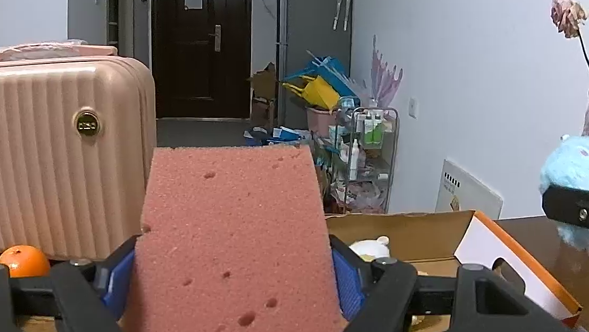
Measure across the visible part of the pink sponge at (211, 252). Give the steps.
Real size ≈ 6.6 cm
Endpoints: (135, 250), (330, 256)
Apparent size = √((330 − 135)² + (256 − 250)²) = 195 px
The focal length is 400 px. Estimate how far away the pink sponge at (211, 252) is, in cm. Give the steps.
Depth = focal length × real size ÷ apparent size = 400 × 6.6 ÷ 195 = 13.5 cm
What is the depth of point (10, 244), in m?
0.424
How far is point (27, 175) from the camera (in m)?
0.400
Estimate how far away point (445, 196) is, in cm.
138.6
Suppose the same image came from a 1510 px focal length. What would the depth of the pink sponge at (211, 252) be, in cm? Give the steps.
Depth = focal length × real size ÷ apparent size = 1510 × 6.6 ÷ 195 = 51.1 cm
